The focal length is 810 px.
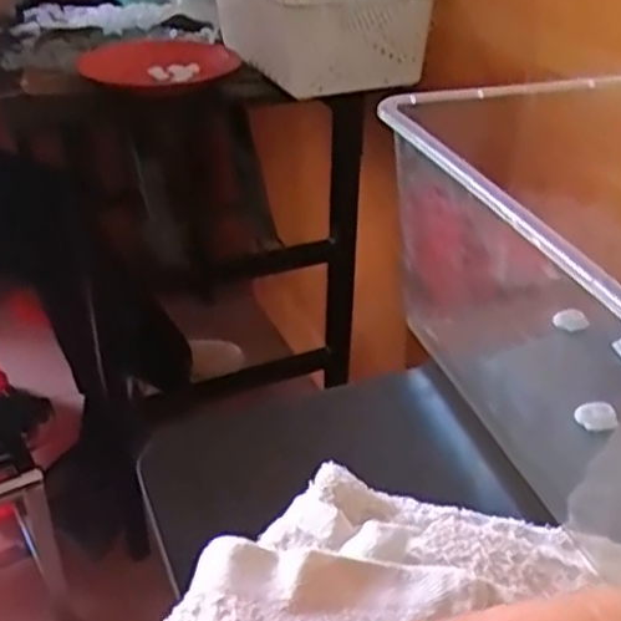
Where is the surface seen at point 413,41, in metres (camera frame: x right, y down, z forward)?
(0.130, -0.338, 1.018)

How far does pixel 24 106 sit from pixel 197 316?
813 mm

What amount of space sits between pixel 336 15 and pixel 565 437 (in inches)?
26.64

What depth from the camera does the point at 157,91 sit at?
1021 millimetres

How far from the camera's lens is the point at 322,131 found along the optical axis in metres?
1.060

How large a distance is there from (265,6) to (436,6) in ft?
1.064

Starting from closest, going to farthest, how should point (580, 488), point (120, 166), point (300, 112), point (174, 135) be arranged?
1. point (580, 488)
2. point (300, 112)
3. point (174, 135)
4. point (120, 166)

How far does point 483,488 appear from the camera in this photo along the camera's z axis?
0.436 metres

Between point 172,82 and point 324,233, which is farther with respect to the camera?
point 324,233

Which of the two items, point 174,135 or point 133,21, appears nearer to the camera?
point 174,135

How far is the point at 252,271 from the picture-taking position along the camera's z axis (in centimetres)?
116.0

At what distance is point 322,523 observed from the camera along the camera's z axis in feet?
1.178

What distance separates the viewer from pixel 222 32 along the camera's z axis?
117.2 centimetres

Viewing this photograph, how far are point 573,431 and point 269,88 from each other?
70.5 centimetres

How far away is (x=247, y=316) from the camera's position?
1.806 metres

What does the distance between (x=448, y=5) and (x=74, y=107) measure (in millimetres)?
484

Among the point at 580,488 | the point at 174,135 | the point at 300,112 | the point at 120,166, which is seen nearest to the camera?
the point at 580,488

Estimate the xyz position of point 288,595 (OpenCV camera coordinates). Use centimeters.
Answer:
(-0.9, 11.6, 32.9)

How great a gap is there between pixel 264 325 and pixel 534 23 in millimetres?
969

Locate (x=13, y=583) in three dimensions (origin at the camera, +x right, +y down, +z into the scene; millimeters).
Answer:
(-446, 409, 1221)

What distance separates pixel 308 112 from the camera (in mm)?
1031

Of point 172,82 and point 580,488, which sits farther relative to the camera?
point 172,82

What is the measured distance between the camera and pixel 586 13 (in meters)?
1.055
